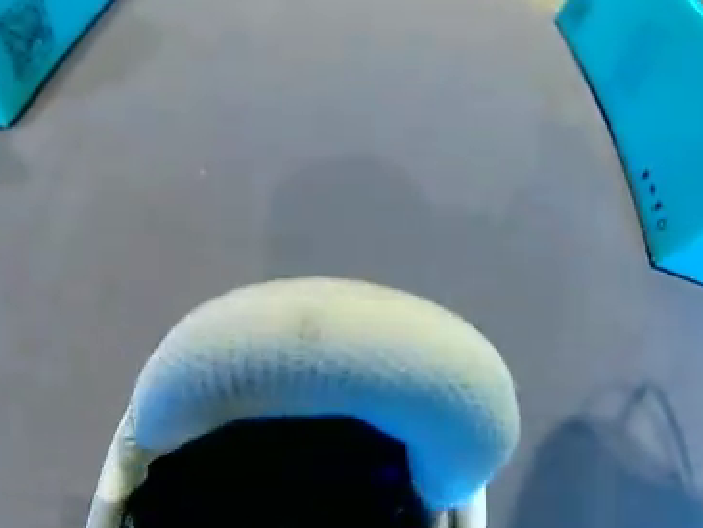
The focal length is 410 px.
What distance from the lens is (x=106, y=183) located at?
15.5 centimetres

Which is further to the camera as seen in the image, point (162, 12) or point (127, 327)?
point (162, 12)

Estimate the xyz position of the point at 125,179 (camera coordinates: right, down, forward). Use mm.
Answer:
(-100, -38, 159)

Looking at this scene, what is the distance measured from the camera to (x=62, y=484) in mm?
104

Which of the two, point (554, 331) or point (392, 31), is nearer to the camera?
point (554, 331)

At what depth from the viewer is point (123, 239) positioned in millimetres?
148

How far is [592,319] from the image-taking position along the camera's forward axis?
0.637 ft

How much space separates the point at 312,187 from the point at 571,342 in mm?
152

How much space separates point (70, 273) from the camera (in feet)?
0.446

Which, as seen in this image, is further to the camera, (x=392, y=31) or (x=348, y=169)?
(x=392, y=31)

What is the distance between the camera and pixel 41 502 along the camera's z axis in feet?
0.321

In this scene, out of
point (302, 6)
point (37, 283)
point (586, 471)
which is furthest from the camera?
point (302, 6)

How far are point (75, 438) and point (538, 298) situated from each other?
0.698 feet

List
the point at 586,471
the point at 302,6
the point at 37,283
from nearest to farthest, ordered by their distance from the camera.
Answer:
1. the point at 37,283
2. the point at 586,471
3. the point at 302,6

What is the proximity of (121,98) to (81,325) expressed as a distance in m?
0.124

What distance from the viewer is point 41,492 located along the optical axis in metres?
0.100

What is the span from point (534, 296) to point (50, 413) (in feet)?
0.721

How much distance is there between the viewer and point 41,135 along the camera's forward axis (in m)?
0.155

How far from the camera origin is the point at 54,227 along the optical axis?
141 mm

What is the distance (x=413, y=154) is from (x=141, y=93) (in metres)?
0.149

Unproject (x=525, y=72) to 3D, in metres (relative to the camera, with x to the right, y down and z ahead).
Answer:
(0.146, -0.148, 0.277)

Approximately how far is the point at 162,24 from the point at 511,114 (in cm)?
23.8

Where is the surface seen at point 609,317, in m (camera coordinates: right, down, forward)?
(0.151, 0.032, 0.199)
